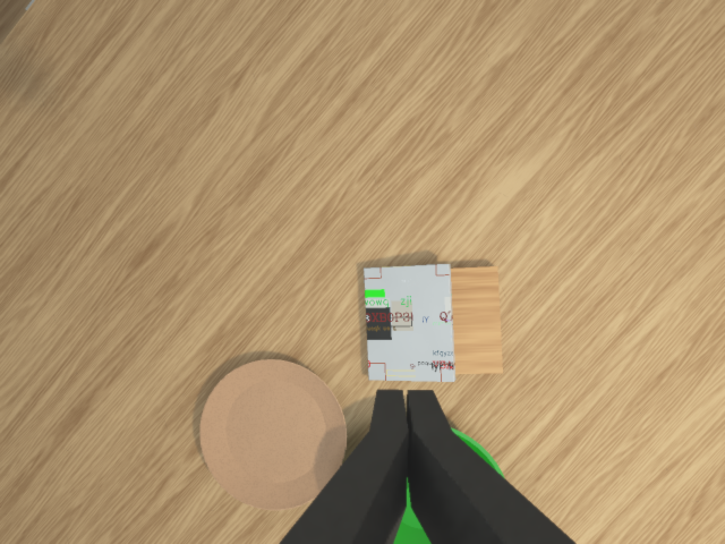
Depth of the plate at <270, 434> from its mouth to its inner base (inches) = 0.4
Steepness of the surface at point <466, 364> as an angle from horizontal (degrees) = 0
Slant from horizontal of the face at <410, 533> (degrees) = 44
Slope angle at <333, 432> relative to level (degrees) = 26
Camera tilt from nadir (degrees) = 6
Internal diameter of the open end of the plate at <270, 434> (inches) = 5.3
